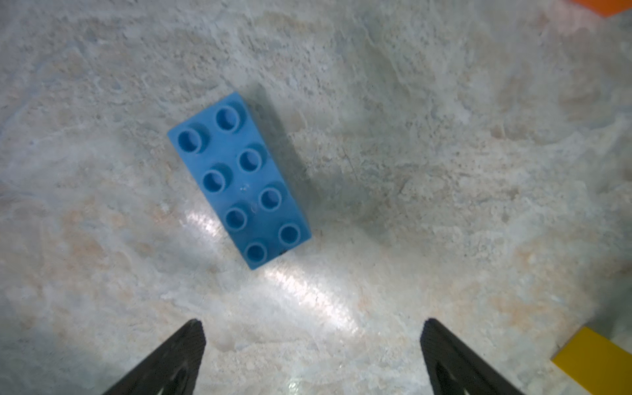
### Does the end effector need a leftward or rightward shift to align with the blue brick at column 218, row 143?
left

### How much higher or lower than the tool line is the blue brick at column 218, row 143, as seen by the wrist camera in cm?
up: 6.7 cm

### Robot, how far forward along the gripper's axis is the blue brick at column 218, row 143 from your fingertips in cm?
2.7 cm

